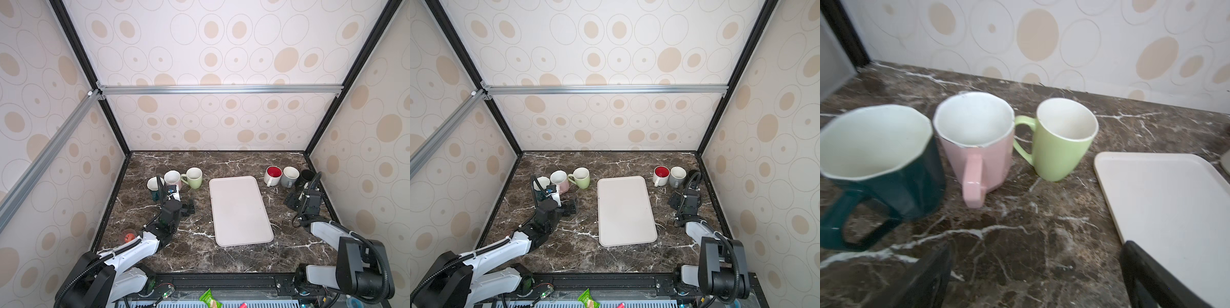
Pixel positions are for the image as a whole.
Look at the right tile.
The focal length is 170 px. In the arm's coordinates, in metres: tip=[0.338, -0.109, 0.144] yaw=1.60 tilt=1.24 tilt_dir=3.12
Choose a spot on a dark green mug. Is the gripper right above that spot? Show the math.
Dark green mug: pixel (879, 160)
Spot straight below the gripper: (1015, 294)
Error right in the image ≈ -0.162 m
Error up in the image ≈ 0.101 m
Image right, in the arm's axes = (cos(yaw), sin(yaw)) = (cos(1.60), sin(1.60)) = (-0.029, 1.000)
Image up, in the arm's axes = (-sin(yaw), cos(yaw)) = (-1.000, -0.029)
Move = error right × image right + error up × image up = -0.162 × (-0.029, 1.000) + 0.101 × (-1.000, -0.029) = (-0.096, -0.165) m
Target = tip + move = (0.338, -0.109) + (-0.096, -0.165) = (0.242, -0.274) m
Length of the move = √((-0.096)² + (-0.165)²) = 0.191 m
Lined up (within 0.02 m)? 0.191 ≥ 0.02, so no
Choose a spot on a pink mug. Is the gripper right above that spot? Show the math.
Pink mug: pixel (978, 149)
Spot straight below the gripper: (1015, 294)
Error right in the image ≈ -0.049 m
Error up in the image ≈ 0.088 m
Image right, in the arm's axes = (cos(yaw), sin(yaw)) = (cos(1.60), sin(1.60)) = (-0.029, 1.000)
Image up, in the arm's axes = (-sin(yaw), cos(yaw)) = (-1.000, -0.029)
Move = error right × image right + error up × image up = -0.049 × (-0.029, 1.000) + 0.088 × (-1.000, -0.029) = (-0.087, -0.052) m
Target = tip + move = (0.338, -0.109) + (-0.087, -0.052) = (0.251, -0.161) m
Length of the move = √((-0.087)² + (-0.052)²) = 0.101 m
Lined up (within 0.02 m)? 0.101 ≥ 0.02, so no
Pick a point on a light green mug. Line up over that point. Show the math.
Light green mug: pixel (1059, 144)
Spot straight below the gripper: (1015, 294)
Error right in the image ≈ 0.038 m
Error up in the image ≈ 0.123 m
Image right, in the arm's axes = (cos(yaw), sin(yaw)) = (cos(1.60), sin(1.60)) = (-0.029, 1.000)
Image up, in the arm's axes = (-sin(yaw), cos(yaw)) = (-1.000, -0.029)
Move = error right × image right + error up × image up = 0.038 × (-0.029, 1.000) + 0.123 × (-1.000, -0.029) = (-0.124, 0.034) m
Target = tip + move = (0.338, -0.109) + (-0.124, 0.034) = (0.214, -0.075) m
Length of the move = √((-0.124)² + 0.034²) = 0.129 m
Lined up before moving (within 0.02 m)? 0.129 ≥ 0.02, so no
